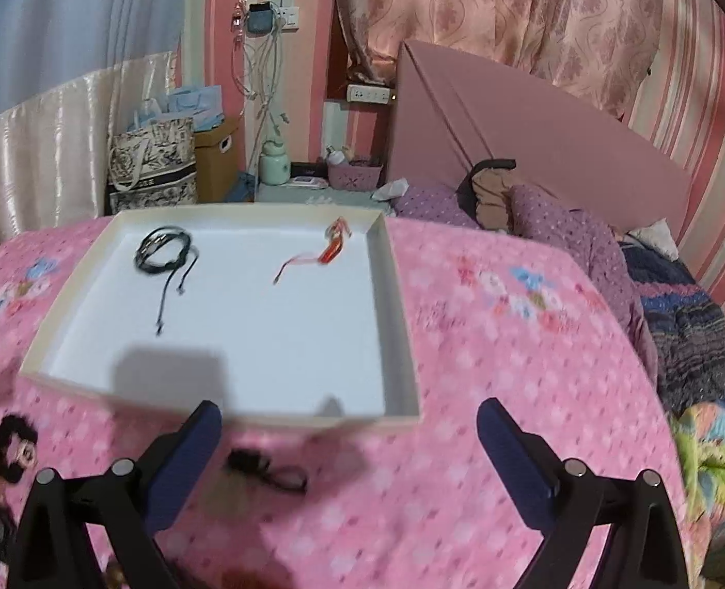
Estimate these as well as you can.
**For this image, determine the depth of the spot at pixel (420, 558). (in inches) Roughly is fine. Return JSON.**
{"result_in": 6}

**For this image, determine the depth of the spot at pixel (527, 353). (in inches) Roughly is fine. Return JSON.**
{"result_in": 10}

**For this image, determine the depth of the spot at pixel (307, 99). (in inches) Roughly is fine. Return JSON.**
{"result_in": 38}

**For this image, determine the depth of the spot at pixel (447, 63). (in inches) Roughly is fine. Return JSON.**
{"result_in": 33}

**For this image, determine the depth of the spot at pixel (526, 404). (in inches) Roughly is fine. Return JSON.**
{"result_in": 9}

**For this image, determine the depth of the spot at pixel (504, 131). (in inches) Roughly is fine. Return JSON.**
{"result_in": 38}

